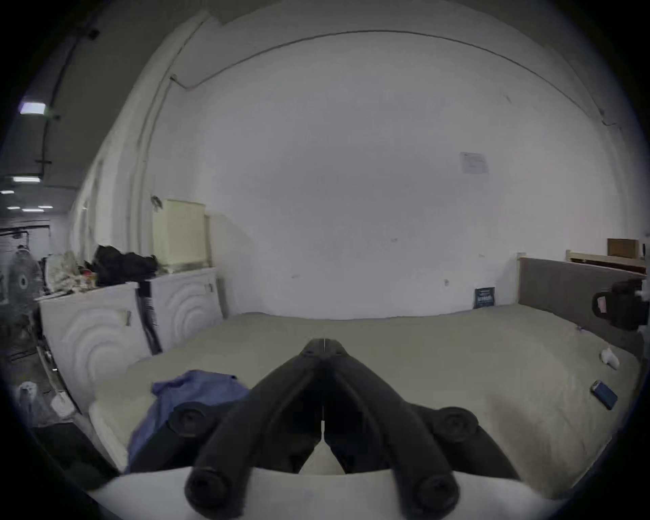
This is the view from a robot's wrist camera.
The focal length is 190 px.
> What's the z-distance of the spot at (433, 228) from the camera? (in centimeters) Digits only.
106.2
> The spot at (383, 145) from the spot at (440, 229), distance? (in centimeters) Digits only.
65.6
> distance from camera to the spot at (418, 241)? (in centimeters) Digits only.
108.8
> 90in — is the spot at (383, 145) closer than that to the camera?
yes
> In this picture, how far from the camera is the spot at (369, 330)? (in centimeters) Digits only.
93.3
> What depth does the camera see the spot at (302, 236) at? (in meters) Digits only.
1.231
